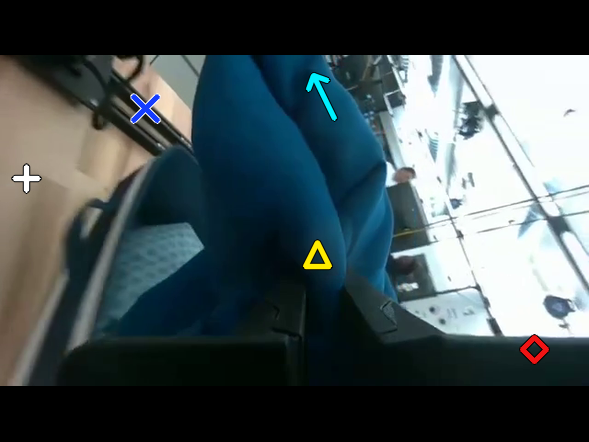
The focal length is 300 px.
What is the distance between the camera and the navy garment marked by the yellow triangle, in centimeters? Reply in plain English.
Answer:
I'd estimate 8.9 cm.
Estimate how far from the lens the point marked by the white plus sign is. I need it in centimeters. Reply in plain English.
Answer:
Around 30.7 cm.
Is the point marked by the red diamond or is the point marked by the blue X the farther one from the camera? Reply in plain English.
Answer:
the point marked by the blue X
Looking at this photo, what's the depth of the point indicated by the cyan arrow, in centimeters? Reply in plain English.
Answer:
Its depth is about 10.9 cm.
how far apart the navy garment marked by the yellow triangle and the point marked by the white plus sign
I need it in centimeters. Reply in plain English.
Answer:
Best guess: 36.1 cm.
